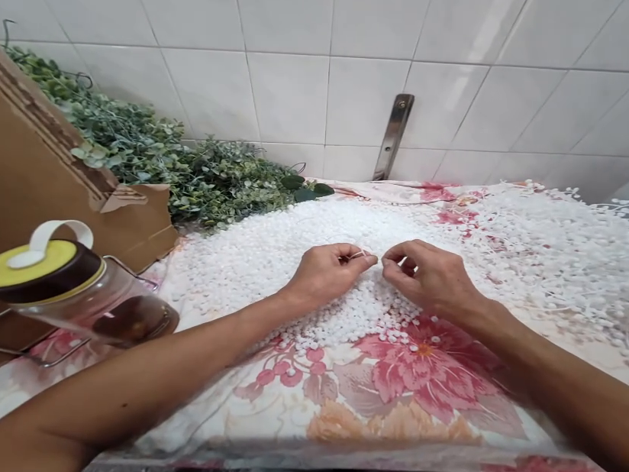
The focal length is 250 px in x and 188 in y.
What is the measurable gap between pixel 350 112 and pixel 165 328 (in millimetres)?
585

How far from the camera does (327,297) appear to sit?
0.265 metres

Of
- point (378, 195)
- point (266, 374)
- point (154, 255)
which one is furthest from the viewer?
point (378, 195)

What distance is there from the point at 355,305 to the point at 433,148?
523mm

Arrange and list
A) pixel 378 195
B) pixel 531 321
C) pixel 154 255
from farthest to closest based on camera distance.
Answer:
1. pixel 378 195
2. pixel 154 255
3. pixel 531 321

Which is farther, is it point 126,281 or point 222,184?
point 222,184

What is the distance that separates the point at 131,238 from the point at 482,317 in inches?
17.96

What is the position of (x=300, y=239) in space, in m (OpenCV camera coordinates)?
(-0.021, 0.006, 0.410)

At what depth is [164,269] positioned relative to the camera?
0.404 m

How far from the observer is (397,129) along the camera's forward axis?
0.532 metres

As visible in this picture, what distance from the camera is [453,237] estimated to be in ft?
1.484

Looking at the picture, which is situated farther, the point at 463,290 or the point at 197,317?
the point at 197,317

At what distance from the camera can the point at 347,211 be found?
47.8 cm

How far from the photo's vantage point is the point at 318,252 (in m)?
0.293

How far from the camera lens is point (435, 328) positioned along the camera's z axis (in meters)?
0.320

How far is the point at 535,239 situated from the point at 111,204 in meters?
0.604

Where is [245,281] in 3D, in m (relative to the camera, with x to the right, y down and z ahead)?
(-0.100, 0.088, 0.367)

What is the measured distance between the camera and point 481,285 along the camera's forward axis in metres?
0.372

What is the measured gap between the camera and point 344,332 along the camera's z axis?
0.988ft

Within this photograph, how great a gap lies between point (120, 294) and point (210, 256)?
0.521ft

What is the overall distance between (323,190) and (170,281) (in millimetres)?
349

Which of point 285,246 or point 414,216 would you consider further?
point 414,216

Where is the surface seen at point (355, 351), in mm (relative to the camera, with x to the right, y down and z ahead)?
(50, 183, 294)
